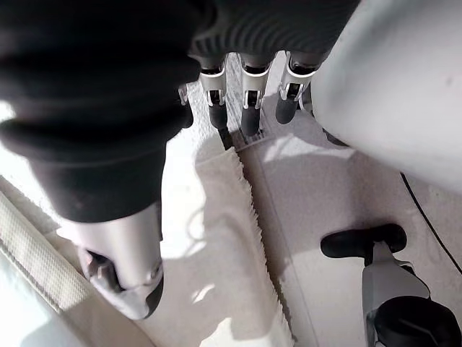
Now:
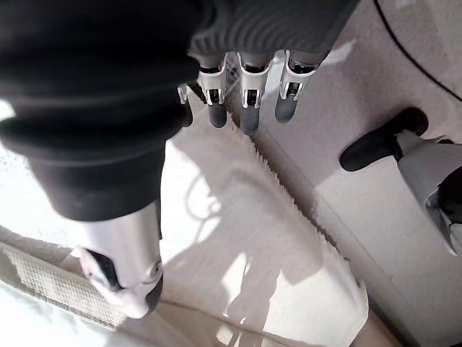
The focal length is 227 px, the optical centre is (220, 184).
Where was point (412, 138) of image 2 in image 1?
[385, 252]
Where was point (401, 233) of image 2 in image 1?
[353, 333]
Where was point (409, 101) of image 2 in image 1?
[395, 219]
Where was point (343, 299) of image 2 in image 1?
out of view
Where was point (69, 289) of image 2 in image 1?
[39, 260]
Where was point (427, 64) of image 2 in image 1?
[421, 194]
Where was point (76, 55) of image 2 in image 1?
on the gripper
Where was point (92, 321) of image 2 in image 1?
[45, 298]
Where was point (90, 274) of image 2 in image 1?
on the gripper
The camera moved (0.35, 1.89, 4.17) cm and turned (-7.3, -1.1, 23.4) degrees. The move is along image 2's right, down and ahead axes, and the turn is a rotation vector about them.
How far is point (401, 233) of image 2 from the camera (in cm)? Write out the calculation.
In image 1: (353, 333)
Lens distortion: small
Corrected for the turn = (353, 333) rotated by (7.3, 1.1, -23.4) degrees = (392, 236)
Disparity in x = 392 - 401 = -9 px, too small to triangulate
Depth ≈ 69.4 cm
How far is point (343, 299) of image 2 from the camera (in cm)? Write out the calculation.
In image 1: out of view, so can't triangulate
Depth ≈ 54.1 cm
